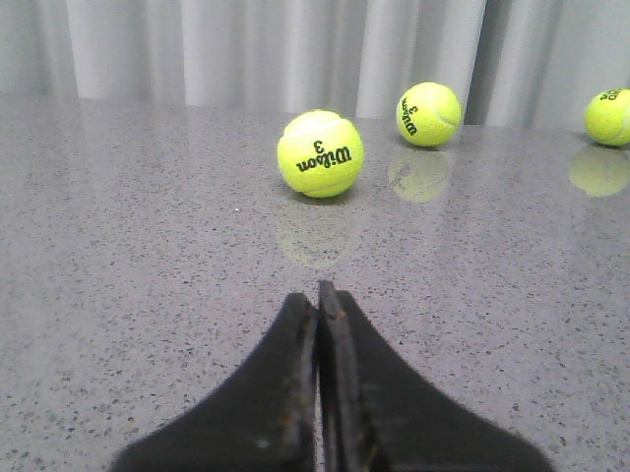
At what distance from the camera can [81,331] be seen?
0.755ft

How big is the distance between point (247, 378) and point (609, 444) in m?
0.173

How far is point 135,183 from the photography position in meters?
0.402

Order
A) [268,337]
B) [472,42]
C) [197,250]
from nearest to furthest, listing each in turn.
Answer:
[268,337]
[197,250]
[472,42]

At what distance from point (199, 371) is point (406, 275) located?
134 millimetres

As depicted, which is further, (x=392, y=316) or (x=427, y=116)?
(x=427, y=116)

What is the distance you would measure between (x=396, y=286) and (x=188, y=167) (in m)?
0.246

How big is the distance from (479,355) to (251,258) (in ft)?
0.467

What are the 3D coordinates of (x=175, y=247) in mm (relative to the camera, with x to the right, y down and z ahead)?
(-89, 21, 307)

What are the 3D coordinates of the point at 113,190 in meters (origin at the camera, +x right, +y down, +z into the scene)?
(-0.161, -0.019, 0.387)

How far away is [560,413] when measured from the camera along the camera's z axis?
19.8 cm

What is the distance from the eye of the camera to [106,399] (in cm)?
19.4

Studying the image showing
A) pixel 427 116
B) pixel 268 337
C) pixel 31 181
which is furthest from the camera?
pixel 427 116

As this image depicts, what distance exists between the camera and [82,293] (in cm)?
25.8

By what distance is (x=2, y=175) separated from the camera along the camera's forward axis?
404mm

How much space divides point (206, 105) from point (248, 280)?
0.447m

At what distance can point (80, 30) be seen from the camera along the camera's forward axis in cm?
62.8

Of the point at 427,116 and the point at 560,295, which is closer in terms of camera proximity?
the point at 560,295

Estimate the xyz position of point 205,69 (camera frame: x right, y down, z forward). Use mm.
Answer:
(-147, -193, 646)

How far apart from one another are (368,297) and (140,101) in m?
0.544

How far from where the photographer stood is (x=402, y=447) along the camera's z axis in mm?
61

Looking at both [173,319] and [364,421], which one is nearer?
[364,421]

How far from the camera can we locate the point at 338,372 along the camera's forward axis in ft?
0.289
